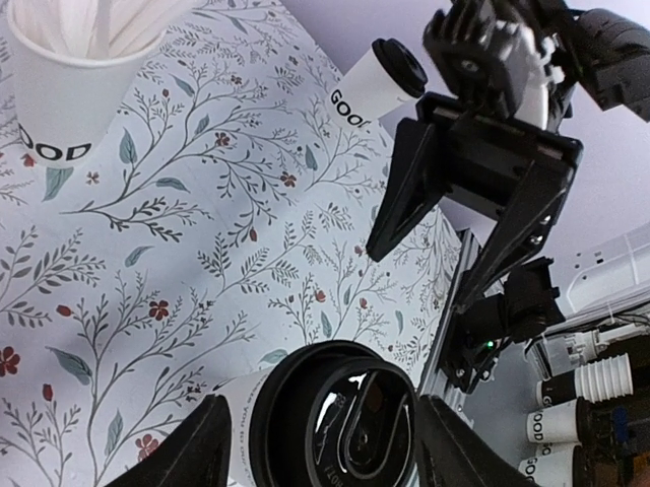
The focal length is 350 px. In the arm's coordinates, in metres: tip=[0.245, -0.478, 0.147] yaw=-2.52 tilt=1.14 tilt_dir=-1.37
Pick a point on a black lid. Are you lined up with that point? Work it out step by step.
Black lid: at (396, 58)
Spot straight below the gripper: (264, 414)
Error right in the image ≈ 0.123 m
Error up in the image ≈ 0.352 m
Image right, in the arm's axes = (cos(yaw), sin(yaw)) = (cos(-2.52), sin(-2.52)) = (-0.813, -0.582)
Image up, in the arm's axes = (-sin(yaw), cos(yaw)) = (0.582, -0.813)
Move = error right × image right + error up × image up = 0.123 × (-0.813, -0.582) + 0.352 × (0.582, -0.813) = (0.105, -0.358) m
Target = tip + move = (0.245, -0.478) + (0.105, -0.358) = (0.350, -0.836) m
Length of the move = √(0.105² + (-0.358)²) = 0.373 m
Lined up (within 0.02 m)? 0.373 ≥ 0.02, so no
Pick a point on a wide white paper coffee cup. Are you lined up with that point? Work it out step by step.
Wide white paper coffee cup: at (68, 96)
Spot straight below the gripper: (264, 414)
Error right in the image ≈ -0.115 m
Error up in the image ≈ 0.122 m
Image right, in the arm's axes = (cos(yaw), sin(yaw)) = (cos(-2.52), sin(-2.52)) = (-0.813, -0.582)
Image up, in the arm's axes = (-sin(yaw), cos(yaw)) = (0.582, -0.813)
Move = error right × image right + error up × image up = -0.115 × (-0.813, -0.582) + 0.122 × (0.582, -0.813) = (0.164, -0.032) m
Target = tip + move = (0.245, -0.478) + (0.164, -0.032) = (0.409, -0.510) m
Length of the move = √(0.164² + (-0.032)²) = 0.167 m
Lined up (within 0.02 m)? 0.167 ≥ 0.02, so no
